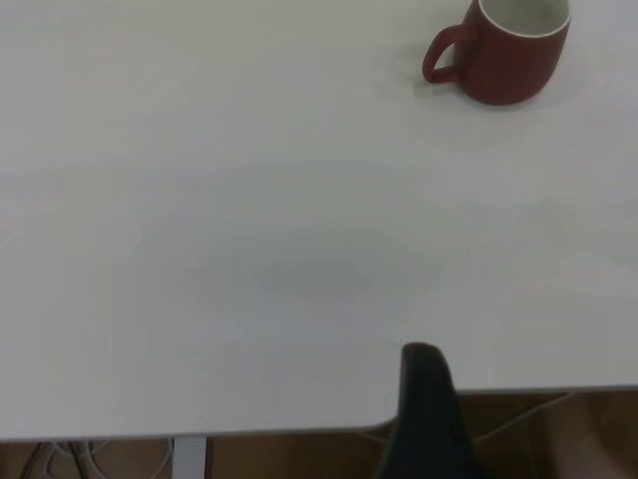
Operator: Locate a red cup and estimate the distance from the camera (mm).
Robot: [508, 51], 501mm
